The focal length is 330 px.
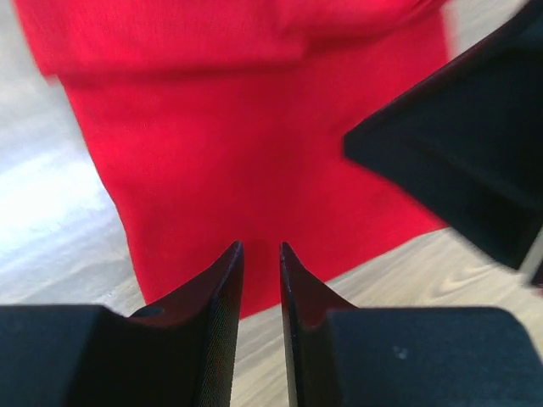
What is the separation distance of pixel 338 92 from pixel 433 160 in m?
0.089

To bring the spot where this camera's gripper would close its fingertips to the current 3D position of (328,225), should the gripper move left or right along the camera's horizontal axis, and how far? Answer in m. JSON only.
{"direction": "right", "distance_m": 0.039}

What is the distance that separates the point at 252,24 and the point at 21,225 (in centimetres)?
14.4

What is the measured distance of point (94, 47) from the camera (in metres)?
0.131

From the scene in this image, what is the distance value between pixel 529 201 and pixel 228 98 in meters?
0.130

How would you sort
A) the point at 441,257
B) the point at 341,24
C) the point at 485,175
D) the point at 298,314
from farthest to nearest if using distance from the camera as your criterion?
the point at 441,257
the point at 341,24
the point at 485,175
the point at 298,314

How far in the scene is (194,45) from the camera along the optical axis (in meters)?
0.143

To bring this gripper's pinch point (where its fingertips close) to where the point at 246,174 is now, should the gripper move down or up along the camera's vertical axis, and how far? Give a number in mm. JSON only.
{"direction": "up", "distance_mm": 36}

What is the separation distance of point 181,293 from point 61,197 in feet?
0.362

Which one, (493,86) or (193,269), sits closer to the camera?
(493,86)

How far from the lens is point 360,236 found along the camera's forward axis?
208 millimetres

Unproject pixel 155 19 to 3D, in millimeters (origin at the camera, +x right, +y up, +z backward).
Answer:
(-49, 77, -136)

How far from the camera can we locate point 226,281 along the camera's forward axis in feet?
0.320

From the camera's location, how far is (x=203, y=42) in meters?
0.144

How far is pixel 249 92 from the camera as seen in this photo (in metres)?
0.166

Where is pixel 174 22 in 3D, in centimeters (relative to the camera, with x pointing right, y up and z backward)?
(-4.2, 7.8, -13.8)

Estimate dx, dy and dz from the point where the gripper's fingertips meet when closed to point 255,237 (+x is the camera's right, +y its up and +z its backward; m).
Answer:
(-0.003, 0.002, -0.031)

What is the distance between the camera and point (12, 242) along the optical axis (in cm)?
15.7

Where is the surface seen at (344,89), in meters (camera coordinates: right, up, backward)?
(0.039, 0.066, -0.184)

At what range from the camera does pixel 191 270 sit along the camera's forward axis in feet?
0.551

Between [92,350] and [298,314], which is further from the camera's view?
[298,314]

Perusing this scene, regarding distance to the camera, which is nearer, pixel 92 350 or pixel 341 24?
pixel 92 350

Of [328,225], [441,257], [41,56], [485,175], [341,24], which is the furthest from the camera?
[441,257]

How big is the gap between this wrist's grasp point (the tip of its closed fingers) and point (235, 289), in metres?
0.036

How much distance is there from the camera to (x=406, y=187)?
128 mm

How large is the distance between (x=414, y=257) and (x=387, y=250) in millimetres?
25

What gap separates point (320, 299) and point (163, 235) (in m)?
0.103
